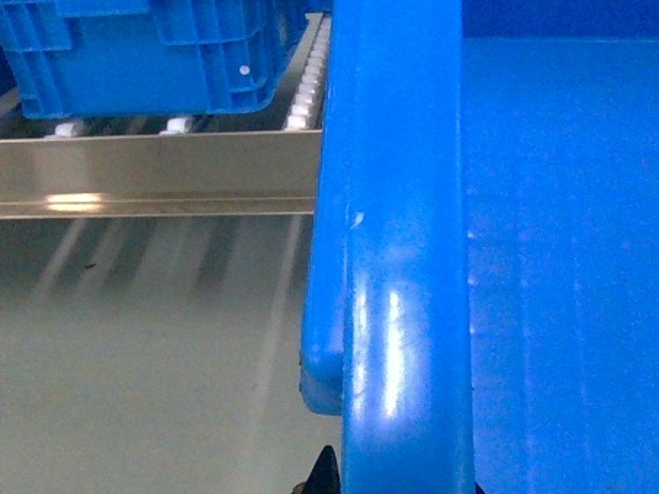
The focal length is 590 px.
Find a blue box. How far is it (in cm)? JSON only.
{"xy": [115, 44], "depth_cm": 68.0}
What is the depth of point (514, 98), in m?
0.269
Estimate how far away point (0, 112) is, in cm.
76.1
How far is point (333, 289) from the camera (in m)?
0.084
